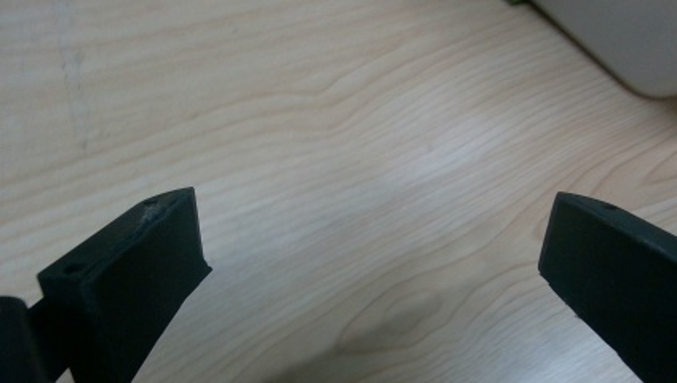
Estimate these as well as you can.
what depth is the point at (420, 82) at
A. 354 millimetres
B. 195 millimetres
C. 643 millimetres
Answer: B
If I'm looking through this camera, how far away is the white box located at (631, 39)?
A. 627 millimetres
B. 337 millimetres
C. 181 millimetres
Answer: C
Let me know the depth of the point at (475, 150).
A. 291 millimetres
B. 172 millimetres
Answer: B
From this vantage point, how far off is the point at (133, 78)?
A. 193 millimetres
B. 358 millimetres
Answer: A
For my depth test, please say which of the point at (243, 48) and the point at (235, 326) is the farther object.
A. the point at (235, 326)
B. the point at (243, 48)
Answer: B
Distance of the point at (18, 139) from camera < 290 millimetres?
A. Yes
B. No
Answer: A
